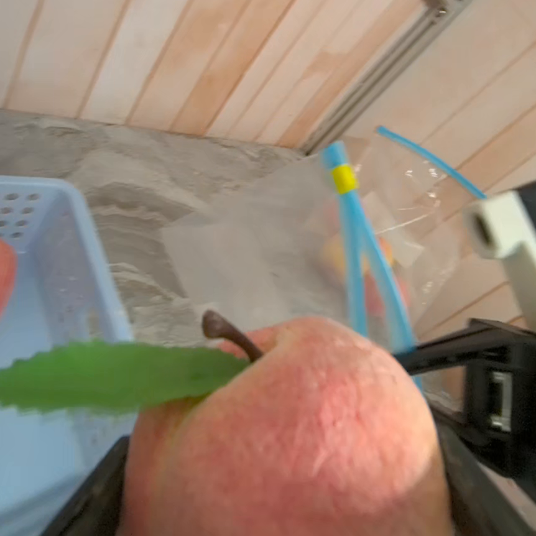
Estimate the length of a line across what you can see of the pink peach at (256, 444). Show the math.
Real size: about 5.8 cm
Edge pixels: (130, 444), (438, 444)
Size in the image = 438 - 130 = 308 px
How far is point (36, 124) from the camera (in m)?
0.447
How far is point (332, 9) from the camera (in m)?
0.577
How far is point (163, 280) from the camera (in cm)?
43.7
